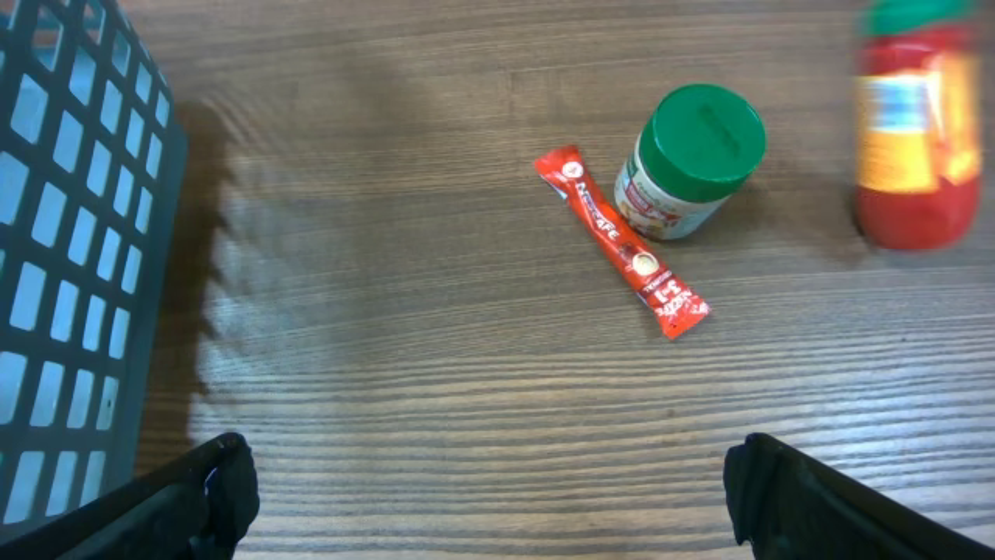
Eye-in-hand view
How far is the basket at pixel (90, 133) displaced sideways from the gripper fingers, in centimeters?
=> 19.7cm to the left
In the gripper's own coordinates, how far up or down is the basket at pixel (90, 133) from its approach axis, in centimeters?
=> 3.1cm up
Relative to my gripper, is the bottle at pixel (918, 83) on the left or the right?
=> right
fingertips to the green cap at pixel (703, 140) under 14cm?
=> no
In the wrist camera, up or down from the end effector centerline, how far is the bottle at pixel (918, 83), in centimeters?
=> 4.8cm up
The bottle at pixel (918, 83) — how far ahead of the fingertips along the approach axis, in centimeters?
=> 23.9cm
